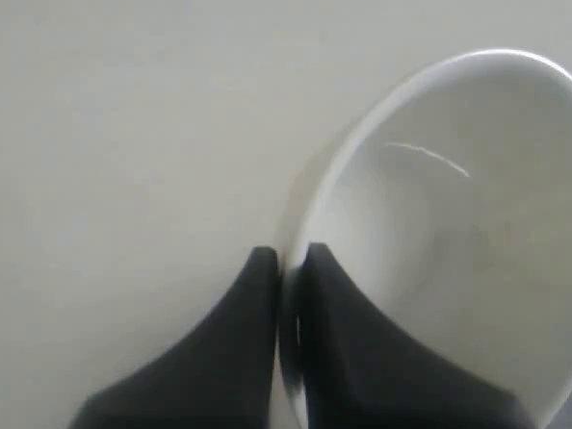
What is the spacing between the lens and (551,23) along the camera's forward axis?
29.0 centimetres

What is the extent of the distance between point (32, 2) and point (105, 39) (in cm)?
4.1

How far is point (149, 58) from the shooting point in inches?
10.20

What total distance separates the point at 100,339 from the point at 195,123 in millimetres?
132

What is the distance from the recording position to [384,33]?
27.6 cm

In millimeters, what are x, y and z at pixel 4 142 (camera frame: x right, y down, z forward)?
(-150, -38, 254)

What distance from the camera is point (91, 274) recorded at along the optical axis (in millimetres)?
267

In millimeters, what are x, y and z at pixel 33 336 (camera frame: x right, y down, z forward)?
(-139, 67, 266)

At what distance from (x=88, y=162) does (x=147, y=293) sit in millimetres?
81

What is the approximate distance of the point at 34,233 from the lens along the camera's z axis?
26.1 centimetres

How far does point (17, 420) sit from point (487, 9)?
36.0 cm

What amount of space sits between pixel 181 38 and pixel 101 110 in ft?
0.19

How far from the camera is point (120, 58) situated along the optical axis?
0.26 meters

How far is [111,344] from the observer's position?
0.27 m

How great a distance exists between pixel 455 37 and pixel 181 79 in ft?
0.54

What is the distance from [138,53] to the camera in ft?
0.85

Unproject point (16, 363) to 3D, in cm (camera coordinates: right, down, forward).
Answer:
(-14.8, 8.1, 26.7)

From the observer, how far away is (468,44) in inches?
11.17
